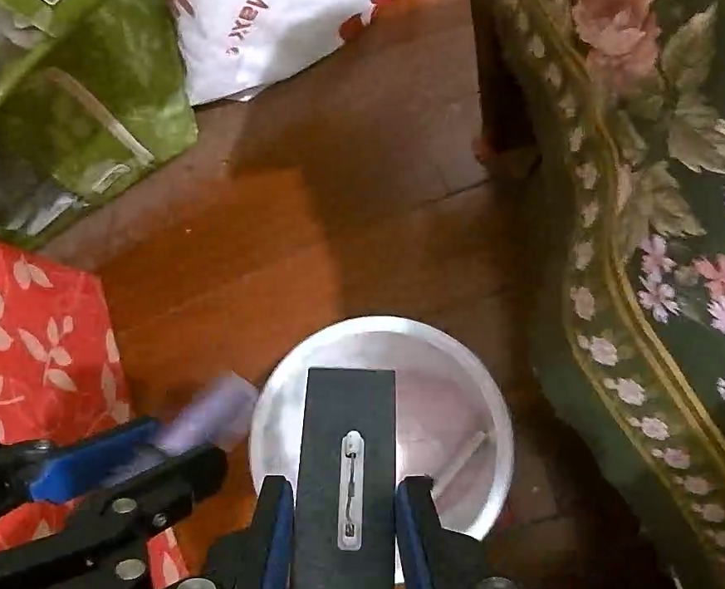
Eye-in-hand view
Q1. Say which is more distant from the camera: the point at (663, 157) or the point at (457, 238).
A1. The point at (457, 238).

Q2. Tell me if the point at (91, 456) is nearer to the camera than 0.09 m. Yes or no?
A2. No.

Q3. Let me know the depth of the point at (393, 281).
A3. 0.568 m.

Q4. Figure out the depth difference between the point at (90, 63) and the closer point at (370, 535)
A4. 0.370 m.

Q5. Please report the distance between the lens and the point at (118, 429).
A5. 0.160 m.

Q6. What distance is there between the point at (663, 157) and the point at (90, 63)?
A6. 0.576 m.

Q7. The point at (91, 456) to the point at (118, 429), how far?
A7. 0.016 m.

